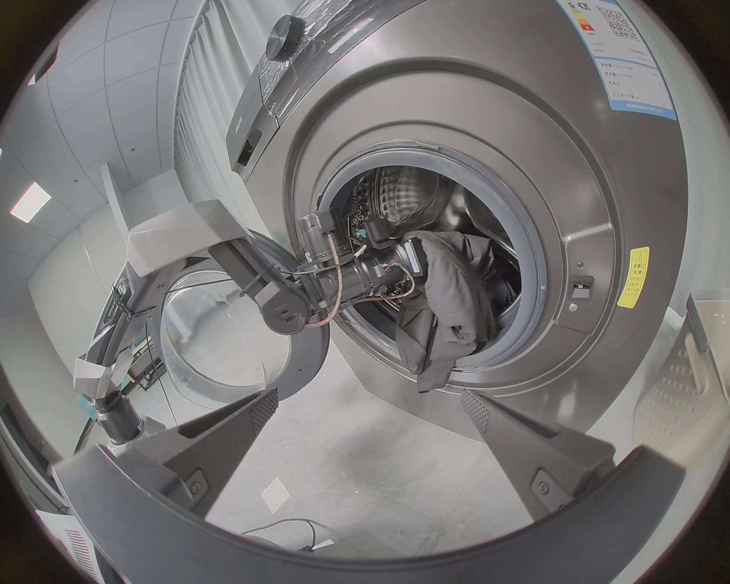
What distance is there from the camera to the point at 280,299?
8.23 inches

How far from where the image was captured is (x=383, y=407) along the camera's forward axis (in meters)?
0.59

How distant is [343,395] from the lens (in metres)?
0.69

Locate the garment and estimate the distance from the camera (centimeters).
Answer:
[448,295], 22.8 centimeters

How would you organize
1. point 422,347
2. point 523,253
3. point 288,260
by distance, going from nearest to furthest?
point 523,253 < point 422,347 < point 288,260

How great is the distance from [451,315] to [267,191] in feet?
1.19

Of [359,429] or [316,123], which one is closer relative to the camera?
[316,123]

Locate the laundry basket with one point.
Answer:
[685, 380]

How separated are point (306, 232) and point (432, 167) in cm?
15.1

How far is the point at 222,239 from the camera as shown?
0.17m

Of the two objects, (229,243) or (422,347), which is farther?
(422,347)

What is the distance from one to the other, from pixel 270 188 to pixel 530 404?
540 millimetres

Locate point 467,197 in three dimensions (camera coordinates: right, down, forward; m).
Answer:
(0.218, -0.202, 0.371)

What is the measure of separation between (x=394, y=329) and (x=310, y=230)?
9.68 inches

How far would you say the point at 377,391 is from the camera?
0.57 meters

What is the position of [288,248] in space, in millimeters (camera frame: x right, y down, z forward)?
(-156, -87, 381)

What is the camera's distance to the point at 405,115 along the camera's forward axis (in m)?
0.13

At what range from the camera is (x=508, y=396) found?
23.0 cm

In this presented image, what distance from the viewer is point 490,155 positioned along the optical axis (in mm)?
115
